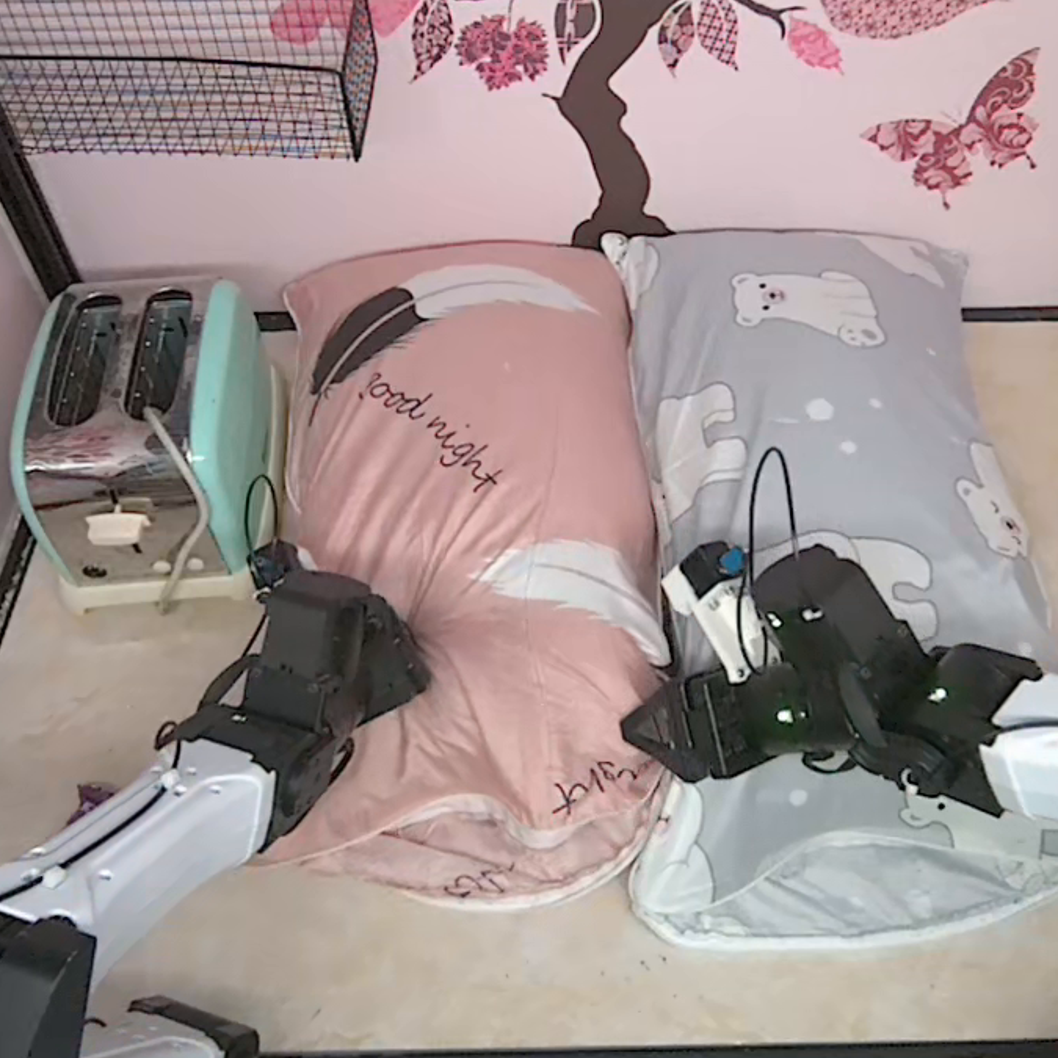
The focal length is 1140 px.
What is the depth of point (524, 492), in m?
0.902
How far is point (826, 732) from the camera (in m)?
0.690
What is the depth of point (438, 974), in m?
0.821
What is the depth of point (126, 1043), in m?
0.589
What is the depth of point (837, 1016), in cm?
79.8
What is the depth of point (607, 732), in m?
0.801
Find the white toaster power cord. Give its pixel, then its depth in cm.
(190, 547), 94.0 cm
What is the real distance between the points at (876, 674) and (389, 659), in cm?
35.2
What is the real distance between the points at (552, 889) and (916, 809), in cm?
27.8
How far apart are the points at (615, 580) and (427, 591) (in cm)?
15.0
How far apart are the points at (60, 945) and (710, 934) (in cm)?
51.7
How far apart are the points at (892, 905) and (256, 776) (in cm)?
50.1
